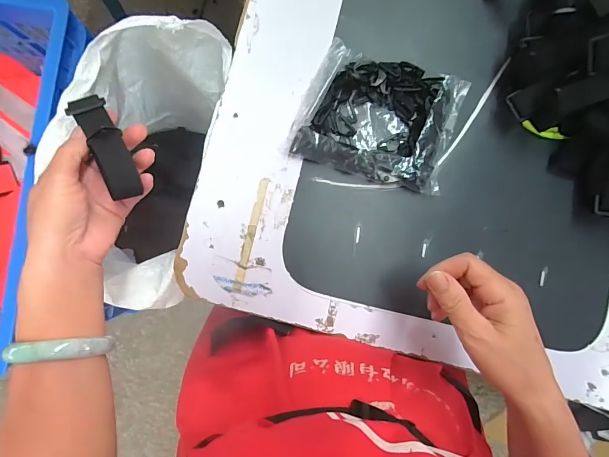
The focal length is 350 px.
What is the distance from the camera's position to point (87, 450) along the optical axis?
26.0cm

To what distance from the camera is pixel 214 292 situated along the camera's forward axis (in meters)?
0.397

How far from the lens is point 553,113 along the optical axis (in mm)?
367

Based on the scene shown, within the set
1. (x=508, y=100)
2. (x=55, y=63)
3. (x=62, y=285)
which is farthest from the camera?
(x=55, y=63)

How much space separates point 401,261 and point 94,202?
0.321m

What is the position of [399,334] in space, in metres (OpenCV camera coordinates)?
(0.109, 0.121, 0.400)

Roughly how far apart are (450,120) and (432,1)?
0.172m

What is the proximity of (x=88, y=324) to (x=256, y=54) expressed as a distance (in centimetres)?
33.3

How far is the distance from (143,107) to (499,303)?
0.609 m

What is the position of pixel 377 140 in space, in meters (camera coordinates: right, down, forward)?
(0.086, -0.103, 0.410)

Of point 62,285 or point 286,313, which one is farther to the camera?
point 286,313

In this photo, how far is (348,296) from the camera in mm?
403

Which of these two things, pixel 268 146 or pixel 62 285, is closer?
pixel 62 285

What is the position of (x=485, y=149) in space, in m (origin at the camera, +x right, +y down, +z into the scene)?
(0.211, -0.092, 0.409)

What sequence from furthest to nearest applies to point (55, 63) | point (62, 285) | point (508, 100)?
1. point (55, 63)
2. point (508, 100)
3. point (62, 285)

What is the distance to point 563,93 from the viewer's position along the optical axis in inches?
13.44

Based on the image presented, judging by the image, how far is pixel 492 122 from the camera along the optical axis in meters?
0.414

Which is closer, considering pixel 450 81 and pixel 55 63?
pixel 450 81

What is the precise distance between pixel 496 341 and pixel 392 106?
0.897 feet

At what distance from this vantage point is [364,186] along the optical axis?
0.406 m

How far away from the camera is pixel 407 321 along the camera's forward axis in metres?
0.400

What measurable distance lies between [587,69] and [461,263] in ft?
0.768

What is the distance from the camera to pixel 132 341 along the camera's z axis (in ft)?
3.550
